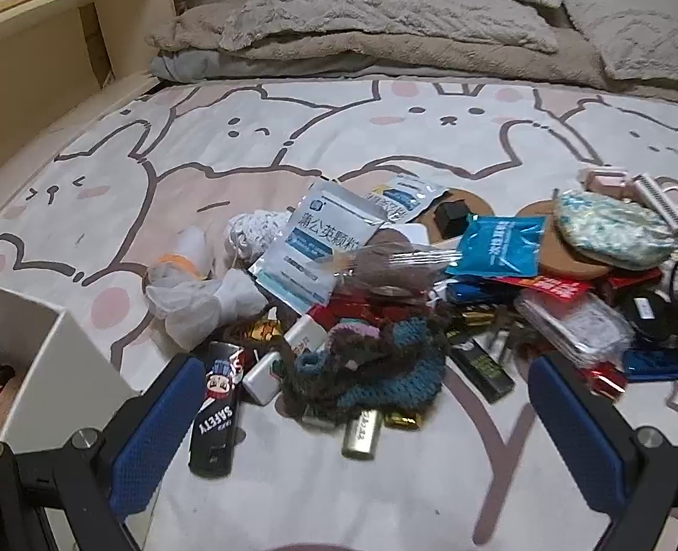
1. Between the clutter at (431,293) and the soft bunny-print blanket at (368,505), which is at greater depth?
the clutter
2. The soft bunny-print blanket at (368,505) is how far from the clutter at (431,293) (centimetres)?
14.5 cm
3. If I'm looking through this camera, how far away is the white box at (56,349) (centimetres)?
11.9 cm
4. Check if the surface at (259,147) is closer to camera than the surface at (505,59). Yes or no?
yes
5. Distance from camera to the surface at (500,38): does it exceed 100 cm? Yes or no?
no
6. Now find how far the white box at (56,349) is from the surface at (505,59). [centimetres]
74.5 cm
